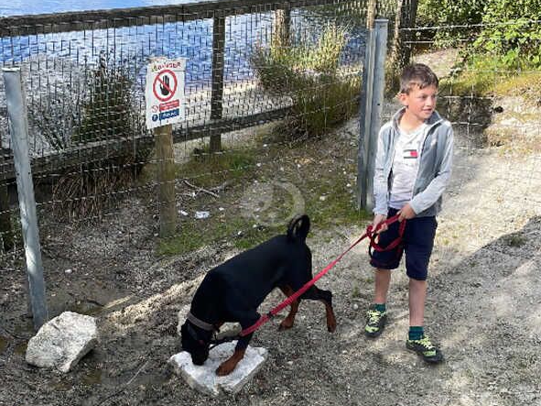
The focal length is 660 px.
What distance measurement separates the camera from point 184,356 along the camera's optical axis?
3.92 metres

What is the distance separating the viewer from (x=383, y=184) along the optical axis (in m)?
4.07

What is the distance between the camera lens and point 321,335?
169 inches

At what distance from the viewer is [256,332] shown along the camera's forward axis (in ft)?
14.2

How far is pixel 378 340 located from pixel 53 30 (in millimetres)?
3315

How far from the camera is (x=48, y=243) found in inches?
215

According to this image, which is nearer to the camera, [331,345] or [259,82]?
[331,345]

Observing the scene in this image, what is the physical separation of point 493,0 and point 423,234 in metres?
5.59

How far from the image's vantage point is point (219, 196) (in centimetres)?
630

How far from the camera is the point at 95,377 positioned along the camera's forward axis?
395cm

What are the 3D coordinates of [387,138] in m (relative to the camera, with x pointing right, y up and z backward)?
(0.71, 0.39, -4.03)

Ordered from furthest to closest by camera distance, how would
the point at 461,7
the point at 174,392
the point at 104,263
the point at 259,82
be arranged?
the point at 461,7 > the point at 259,82 > the point at 104,263 > the point at 174,392

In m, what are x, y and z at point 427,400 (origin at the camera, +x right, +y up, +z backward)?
(0.88, -1.11, -3.70)

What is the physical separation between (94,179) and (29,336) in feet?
5.98

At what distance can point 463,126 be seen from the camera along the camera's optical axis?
7207mm

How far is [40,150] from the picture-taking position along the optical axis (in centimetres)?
563

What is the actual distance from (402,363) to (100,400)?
1790mm

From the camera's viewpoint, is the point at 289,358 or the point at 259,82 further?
the point at 259,82

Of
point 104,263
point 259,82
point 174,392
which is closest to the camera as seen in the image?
point 174,392

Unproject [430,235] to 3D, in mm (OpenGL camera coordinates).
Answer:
(967, -199, -3994)

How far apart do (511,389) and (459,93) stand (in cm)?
465

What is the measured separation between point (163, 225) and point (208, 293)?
2.20 m
